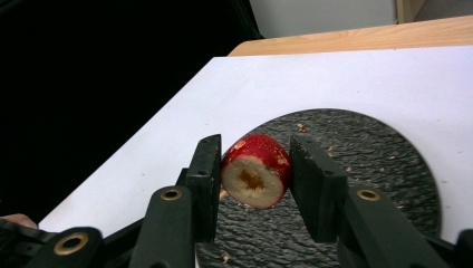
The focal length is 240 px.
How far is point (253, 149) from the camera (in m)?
0.092
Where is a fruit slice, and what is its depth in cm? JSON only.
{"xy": [254, 178], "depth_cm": 9.1}
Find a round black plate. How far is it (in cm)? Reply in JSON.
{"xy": [263, 239], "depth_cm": 21.2}
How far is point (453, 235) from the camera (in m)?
0.161
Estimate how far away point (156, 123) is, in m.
0.521
